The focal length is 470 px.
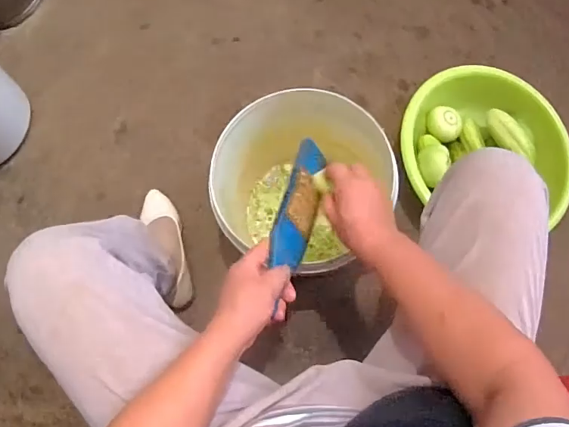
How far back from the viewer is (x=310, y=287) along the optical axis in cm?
83.1

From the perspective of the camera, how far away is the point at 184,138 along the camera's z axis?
0.93 m

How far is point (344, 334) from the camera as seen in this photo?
828mm

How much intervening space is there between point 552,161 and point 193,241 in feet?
2.22

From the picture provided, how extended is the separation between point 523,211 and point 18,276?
52.2 cm

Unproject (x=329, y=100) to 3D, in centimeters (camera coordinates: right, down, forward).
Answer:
(6.8, -16.5, 66.8)

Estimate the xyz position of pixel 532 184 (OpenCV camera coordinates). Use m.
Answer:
(0.272, -0.035, 0.457)

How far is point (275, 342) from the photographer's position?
0.82m

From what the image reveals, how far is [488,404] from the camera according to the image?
31.6 cm

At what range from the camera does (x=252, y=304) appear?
435 mm

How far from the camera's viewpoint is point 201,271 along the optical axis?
826 millimetres

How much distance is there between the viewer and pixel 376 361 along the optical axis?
50.8cm

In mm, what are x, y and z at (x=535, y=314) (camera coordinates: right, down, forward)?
(268, 100, 431)

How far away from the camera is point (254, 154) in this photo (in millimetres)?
710
